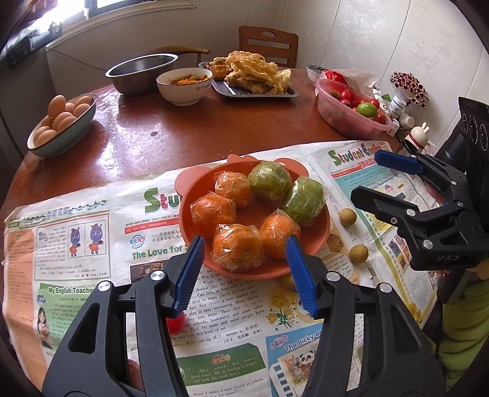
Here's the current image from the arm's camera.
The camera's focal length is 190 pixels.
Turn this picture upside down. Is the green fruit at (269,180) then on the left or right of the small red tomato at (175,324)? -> Left.
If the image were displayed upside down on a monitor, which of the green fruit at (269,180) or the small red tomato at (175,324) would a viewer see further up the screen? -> The small red tomato.
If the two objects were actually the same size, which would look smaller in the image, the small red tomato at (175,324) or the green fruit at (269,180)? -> The green fruit.
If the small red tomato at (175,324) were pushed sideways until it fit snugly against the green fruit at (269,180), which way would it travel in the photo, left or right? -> Right.
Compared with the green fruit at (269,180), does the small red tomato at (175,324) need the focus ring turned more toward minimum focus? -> Yes.
